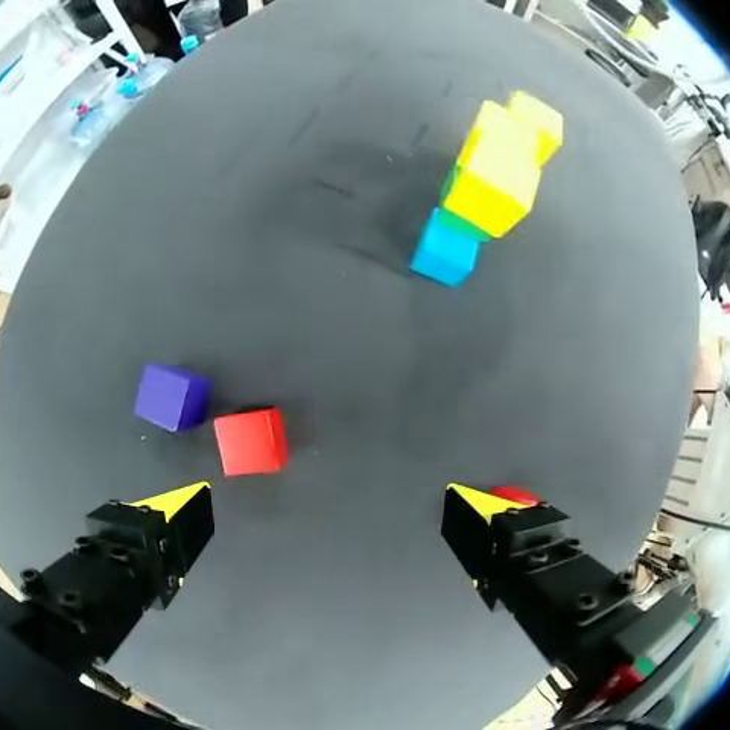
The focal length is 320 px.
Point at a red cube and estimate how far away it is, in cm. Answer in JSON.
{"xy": [250, 441], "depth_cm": 15.3}
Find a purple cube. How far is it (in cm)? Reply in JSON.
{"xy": [171, 394], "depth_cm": 15.5}
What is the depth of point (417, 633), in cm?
17.1
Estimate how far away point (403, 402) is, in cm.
18.0
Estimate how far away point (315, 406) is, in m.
0.182
